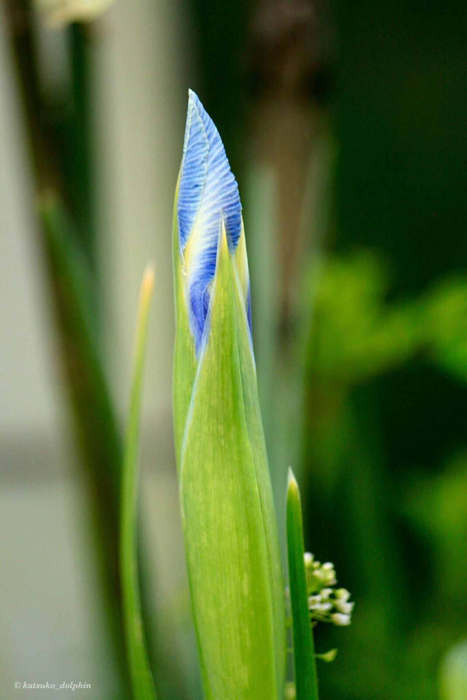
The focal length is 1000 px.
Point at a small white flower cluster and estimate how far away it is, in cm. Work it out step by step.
Location: (326, 594)
Edge pixels: (307, 551), (339, 626)
Apparent span = sqrt((339 - 307)^2 + (626 - 551)^2) = 82 px
Real span: about 1.7 cm
Depth = focal length * real span / apparent span = 1000 * 1.7 / 82 = 20.7 cm
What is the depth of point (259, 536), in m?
0.19
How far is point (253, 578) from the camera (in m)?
0.19
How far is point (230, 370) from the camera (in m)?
0.18
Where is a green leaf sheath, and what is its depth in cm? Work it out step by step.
Location: (260, 475)
Edge pixels: (236, 272), (281, 685)
Apparent span = sqrt((281 - 236)^2 + (685 - 272)^2) = 415 px
Real span: about 8.0 cm
Depth = focal length * real span / apparent span = 1000 * 8.0 / 415 = 19.3 cm
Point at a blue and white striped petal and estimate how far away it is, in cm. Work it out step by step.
Location: (207, 214)
Edge pixels: (190, 90), (198, 350)
Apparent span = sqrt((198 - 190)^2 + (350 - 90)^2) = 260 px
Real span: about 4.8 cm
Depth = focal length * real span / apparent span = 1000 * 4.8 / 260 = 18.5 cm
